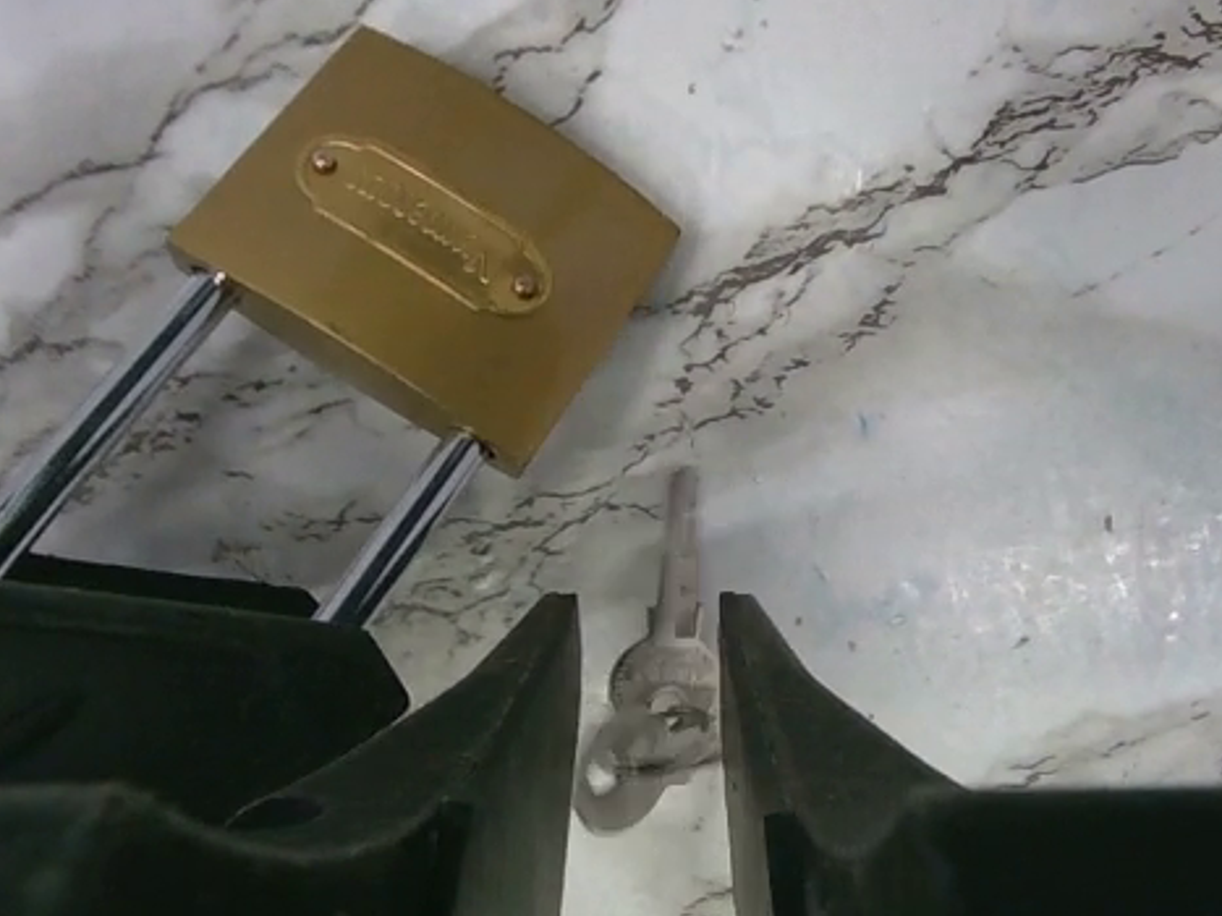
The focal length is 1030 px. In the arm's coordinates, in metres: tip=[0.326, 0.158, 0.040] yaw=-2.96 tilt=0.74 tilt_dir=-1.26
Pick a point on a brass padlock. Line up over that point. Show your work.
Brass padlock: pixel (409, 231)
Going straight down, the gripper lands at: (674, 581)
Error right in the image ~ -0.034 m
Error up in the image ~ 0.057 m
Image right, in the arm's axes = (cos(yaw), sin(yaw)) = (cos(-2.96), sin(-2.96)) = (-0.984, -0.181)
Image up, in the arm's axes = (-sin(yaw), cos(yaw)) = (0.181, -0.984)
Move = error right * image right + error up * image up = -0.034 * (-0.984, -0.181) + 0.057 * (0.181, -0.984) = (0.044, -0.050) m
New position = tip + move = (0.326, 0.158) + (0.044, -0.050) = (0.370, 0.108) m
Length of the move = sqrt(0.044**2 + (-0.050)**2) = 0.067 m
Lined up before moving (within 0.02 m)? 0.067 >= 0.02, so no
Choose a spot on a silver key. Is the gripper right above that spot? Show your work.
Silver key: pixel (660, 736)
Going straight down, the gripper lands at: (674, 581)
Error right in the image ~ -0.003 m
Error up in the image ~ -0.028 m
Image right, in the arm's axes = (cos(yaw), sin(yaw)) = (cos(-2.96), sin(-2.96)) = (-0.984, -0.181)
Image up, in the arm's axes = (-sin(yaw), cos(yaw)) = (0.181, -0.984)
Move = error right * image right + error up * image up = -0.003 * (-0.984, -0.181) + (-0.028) * (0.181, -0.984) = (-0.002, 0.028) m
New position = tip + move = (0.326, 0.158) + (-0.002, 0.028) = (0.324, 0.186) m
Length of the move = sqrt((-0.002)**2 + 0.028**2) = 0.028 m
Lined up (within 0.02 m)? 0.028 >= 0.02, so no
